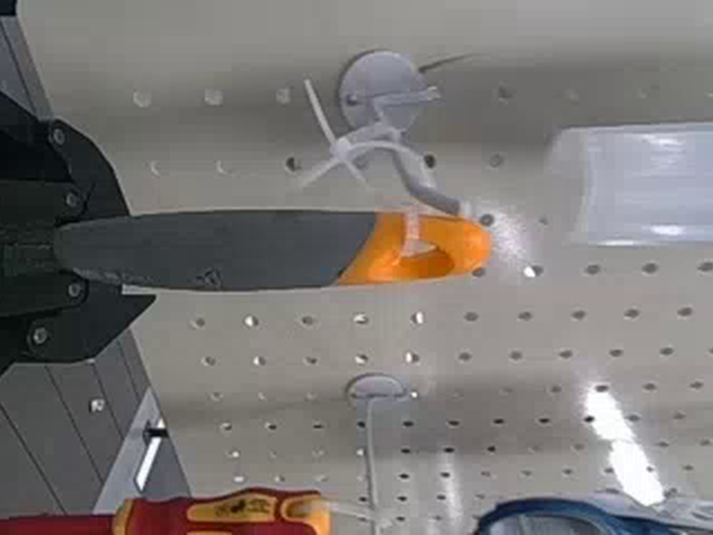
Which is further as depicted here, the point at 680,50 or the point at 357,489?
the point at 357,489

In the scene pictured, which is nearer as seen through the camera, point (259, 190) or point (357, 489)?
point (259, 190)

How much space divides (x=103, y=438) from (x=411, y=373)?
2.175 ft

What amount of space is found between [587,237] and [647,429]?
0.851 ft

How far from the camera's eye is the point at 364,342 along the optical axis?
0.27m

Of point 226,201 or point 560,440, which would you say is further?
point 560,440

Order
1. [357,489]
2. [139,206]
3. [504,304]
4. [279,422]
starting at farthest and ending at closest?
[357,489], [279,422], [504,304], [139,206]

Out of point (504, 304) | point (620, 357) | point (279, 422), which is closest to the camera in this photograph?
point (504, 304)

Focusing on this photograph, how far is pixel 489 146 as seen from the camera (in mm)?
205

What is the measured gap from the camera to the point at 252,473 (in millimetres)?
334

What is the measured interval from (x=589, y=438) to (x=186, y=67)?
31.9 centimetres

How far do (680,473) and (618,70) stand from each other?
0.30 meters

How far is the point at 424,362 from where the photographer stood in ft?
0.90

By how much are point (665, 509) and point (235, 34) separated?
27.3 cm

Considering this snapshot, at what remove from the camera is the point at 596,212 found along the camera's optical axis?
0.12 meters

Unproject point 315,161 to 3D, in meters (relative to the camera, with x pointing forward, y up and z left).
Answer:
(0.208, 0.045, 0.018)

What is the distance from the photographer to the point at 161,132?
19.9cm

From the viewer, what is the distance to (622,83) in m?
0.19

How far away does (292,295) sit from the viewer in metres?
0.25

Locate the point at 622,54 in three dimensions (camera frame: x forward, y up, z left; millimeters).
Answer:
(187, 82, -102)

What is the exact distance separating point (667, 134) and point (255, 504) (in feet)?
0.70

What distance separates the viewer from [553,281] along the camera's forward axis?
0.25 meters

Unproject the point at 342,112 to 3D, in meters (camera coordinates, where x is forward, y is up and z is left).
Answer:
(0.196, 0.063, 0.006)
